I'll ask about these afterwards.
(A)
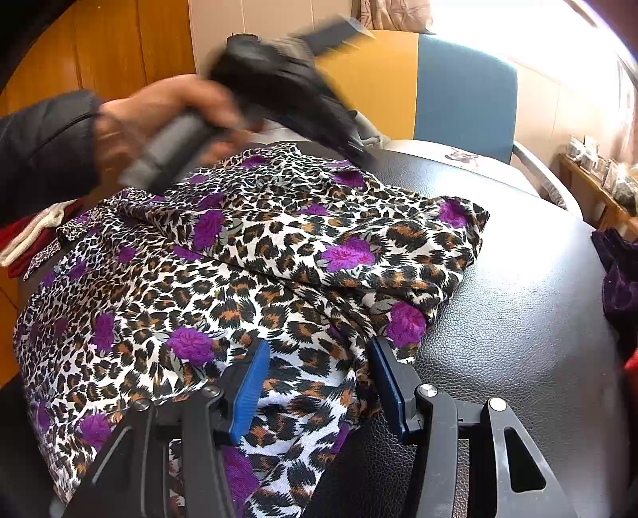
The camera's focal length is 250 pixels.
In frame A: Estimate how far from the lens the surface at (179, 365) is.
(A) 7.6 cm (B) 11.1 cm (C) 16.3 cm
(B) 11.1 cm
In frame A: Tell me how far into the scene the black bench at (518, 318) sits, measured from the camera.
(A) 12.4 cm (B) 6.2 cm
(A) 12.4 cm
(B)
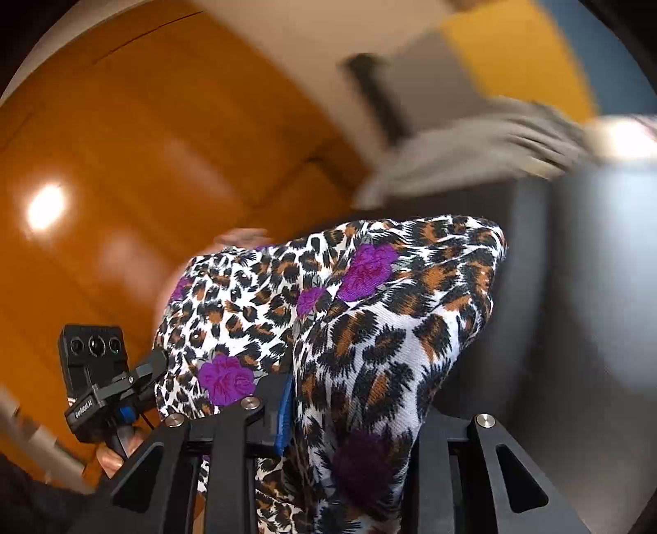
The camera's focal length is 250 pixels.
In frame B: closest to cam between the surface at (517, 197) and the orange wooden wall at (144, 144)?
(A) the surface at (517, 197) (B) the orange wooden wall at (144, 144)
(A) the surface at (517, 197)
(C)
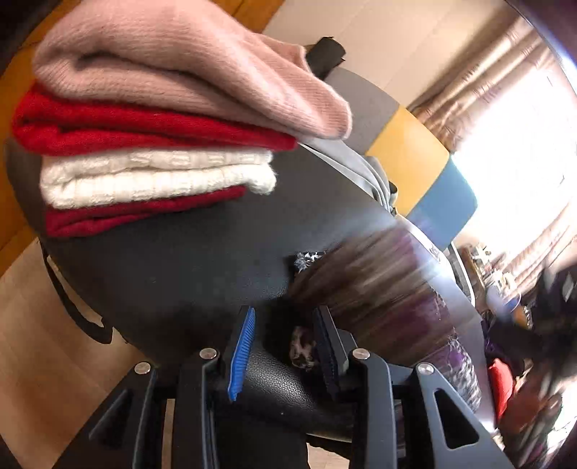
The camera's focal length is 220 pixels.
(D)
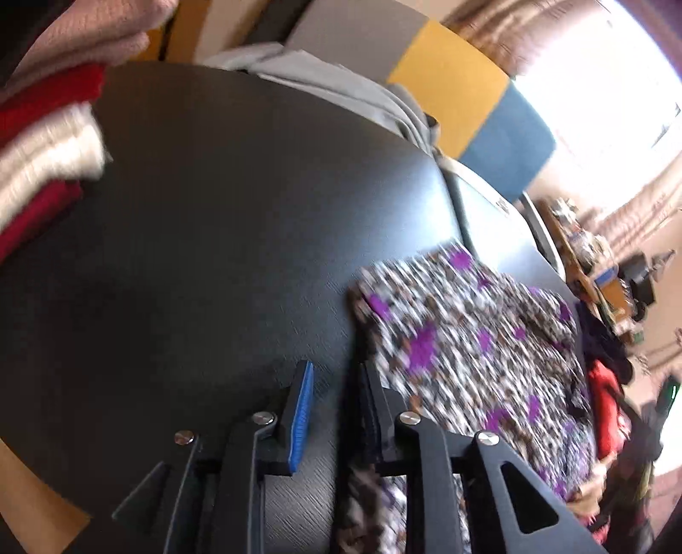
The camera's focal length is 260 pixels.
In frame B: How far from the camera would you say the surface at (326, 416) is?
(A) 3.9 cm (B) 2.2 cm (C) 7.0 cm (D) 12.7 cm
(C) 7.0 cm
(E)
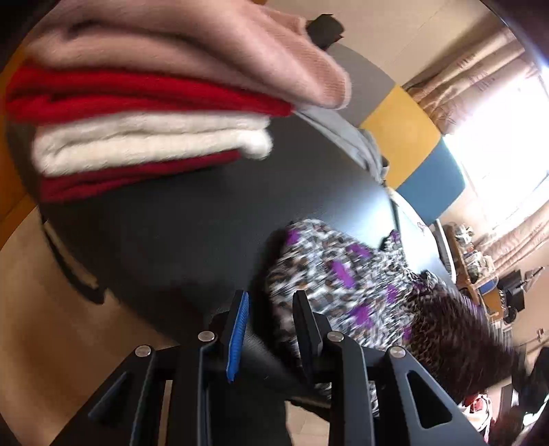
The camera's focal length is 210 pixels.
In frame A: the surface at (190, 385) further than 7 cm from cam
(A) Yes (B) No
(A) Yes
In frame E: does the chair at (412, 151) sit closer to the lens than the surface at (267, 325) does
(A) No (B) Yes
(A) No
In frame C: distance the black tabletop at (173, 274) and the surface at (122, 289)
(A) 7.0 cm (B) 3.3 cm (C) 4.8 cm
(C) 4.8 cm
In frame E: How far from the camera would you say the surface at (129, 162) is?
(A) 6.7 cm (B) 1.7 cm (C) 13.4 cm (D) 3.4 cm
(C) 13.4 cm
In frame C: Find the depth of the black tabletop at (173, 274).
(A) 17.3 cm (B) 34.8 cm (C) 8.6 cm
(A) 17.3 cm
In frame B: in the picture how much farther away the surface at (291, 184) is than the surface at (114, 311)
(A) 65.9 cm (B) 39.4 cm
(B) 39.4 cm
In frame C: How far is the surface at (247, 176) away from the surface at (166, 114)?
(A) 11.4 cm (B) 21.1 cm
(A) 11.4 cm
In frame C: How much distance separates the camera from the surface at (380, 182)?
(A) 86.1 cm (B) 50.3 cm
(A) 86.1 cm
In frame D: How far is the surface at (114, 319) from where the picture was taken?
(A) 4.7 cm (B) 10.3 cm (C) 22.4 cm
(B) 10.3 cm
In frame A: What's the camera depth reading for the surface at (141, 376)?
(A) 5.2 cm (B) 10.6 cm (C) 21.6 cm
(B) 10.6 cm
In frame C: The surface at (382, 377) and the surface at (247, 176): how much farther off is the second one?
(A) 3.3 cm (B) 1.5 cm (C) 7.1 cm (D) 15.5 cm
(D) 15.5 cm
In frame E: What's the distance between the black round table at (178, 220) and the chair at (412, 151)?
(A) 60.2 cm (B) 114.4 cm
(B) 114.4 cm
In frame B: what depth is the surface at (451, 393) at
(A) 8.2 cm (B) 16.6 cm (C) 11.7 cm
(B) 16.6 cm
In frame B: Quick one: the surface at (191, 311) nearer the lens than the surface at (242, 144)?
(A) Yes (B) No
(A) Yes
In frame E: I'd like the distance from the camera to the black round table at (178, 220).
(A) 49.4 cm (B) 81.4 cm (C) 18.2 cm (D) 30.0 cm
(C) 18.2 cm
